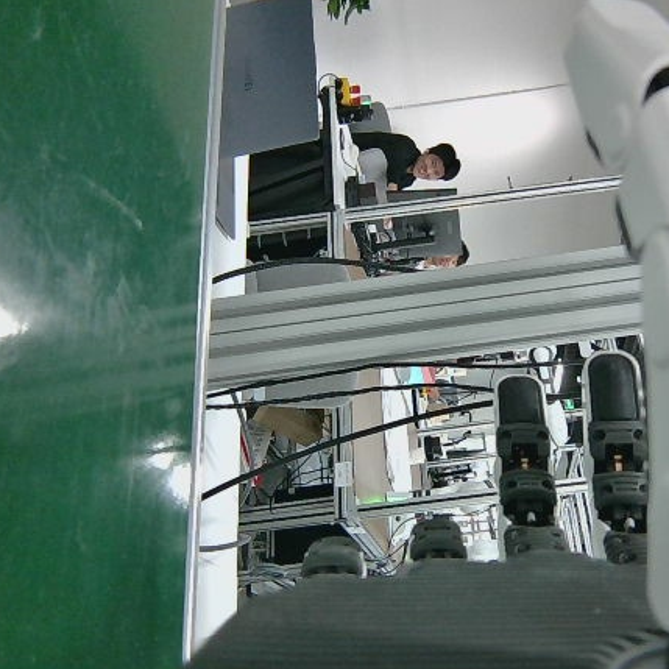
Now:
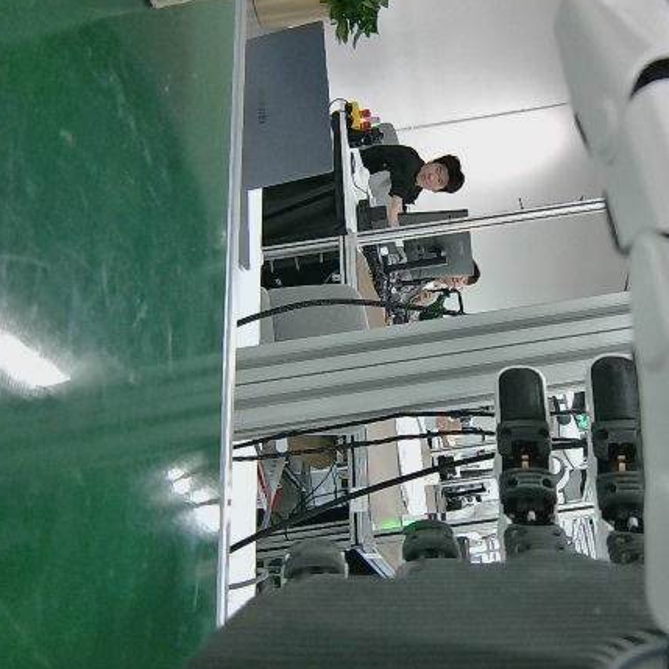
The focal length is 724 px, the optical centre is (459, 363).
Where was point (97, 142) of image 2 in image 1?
[70, 61]
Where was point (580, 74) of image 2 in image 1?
moved
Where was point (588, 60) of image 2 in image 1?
moved
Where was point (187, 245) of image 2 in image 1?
[162, 177]
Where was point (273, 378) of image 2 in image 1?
[252, 327]
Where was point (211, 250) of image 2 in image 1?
[186, 188]
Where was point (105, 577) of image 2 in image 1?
[74, 470]
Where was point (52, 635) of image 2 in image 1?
[21, 511]
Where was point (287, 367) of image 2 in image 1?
[265, 317]
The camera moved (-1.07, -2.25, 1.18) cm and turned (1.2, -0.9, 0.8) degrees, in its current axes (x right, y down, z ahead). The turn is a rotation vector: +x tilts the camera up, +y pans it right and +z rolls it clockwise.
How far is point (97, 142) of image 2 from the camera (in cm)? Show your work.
In image 1: (70, 61)
Lens distortion: small
Without the rotation = (70, 61) rotated by (-1.2, 0.9, -0.8) degrees = (84, 86)
Disparity in y = 86 - 142 = -56 px
Pixels from centre = 86 - 363 = -277 px
Depth = (focal length * move down - pixels from centre * move ahead) / disparity = (724 * (-2.25) - (-277) * 1.18) / (-56) = (-1629 - (-326.86)) / (-56) = -1302.14 / (-56) = 23.3 cm
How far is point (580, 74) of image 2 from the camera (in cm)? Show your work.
In image 1: it moved, so can't triangulate
Depth ~ 10.7 cm
